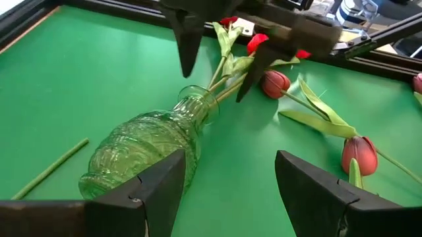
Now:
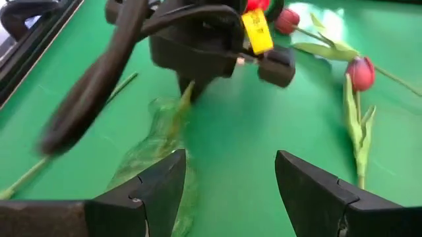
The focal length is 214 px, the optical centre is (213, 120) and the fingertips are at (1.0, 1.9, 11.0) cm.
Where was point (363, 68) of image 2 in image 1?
[366, 151]
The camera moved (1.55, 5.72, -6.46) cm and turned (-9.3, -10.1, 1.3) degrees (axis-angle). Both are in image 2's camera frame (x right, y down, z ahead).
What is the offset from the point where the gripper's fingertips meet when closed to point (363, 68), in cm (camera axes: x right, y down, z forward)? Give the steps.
Match in image 1: (366, 151)
Lens distortion: small
With the camera's turn undone = (366, 151) rotated by (9.3, 10.1, -1.3) degrees = (430, 114)
Shift in x = 430 - 363 = 67 px
Pixels from centre = 430 - 213 = 217 px
Depth = (focal length · move right - pixels from centre · move ahead) / shift = (214 · 1.55 - 217 · (-6.46)) / 67 = (331.7 - (-1401.82)) / 67 = 1733.52 / 67 = 25.9 cm
Right of the camera ≈ 18.5 cm
Down from the camera ≈ -6.3 cm
Offset = (right, down, depth) - fingertips = (18.5, -6.3, 25.9) - (1.0, 1.9, 11.0) = (17.5, -8.2, 14.9) cm
Is that point where the fingertips would close? no
